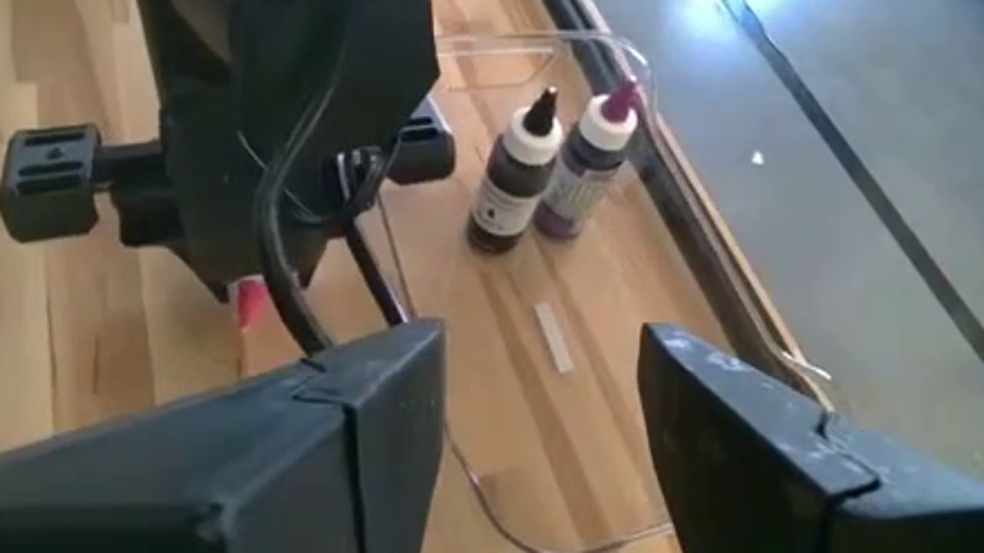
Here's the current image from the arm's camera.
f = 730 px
How wide is the black-tipped bottle at pixel (531, 137), so I know how far to open the claw (millimeters)? A rough figure will do. Answer in JSON. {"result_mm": 32}
Find the distance between the purple-tipped bottle at pixel (595, 148) and the camera. [millimeters] A rough figure will do. Answer in JSON. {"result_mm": 394}
What distance is the black-tipped bottle at pixel (531, 137) from the camera at (millimeters)? A rough figure will do. Answer in JSON. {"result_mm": 369}
